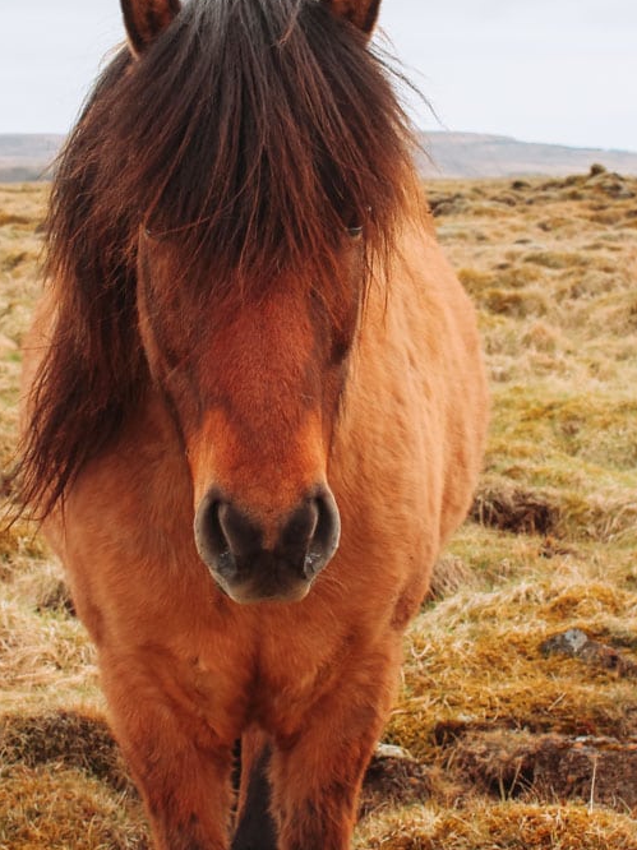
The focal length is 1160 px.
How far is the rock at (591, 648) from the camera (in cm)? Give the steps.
Edge pixels: (540, 645), (631, 665)
Physical span ≈ 37.3 cm
Span in the image = √((631 − 540)² + (665 − 645)²) = 93 px
Distance = focal length × physical span / span in the image = 1160 × 37.3 / 93 = 465.2 cm
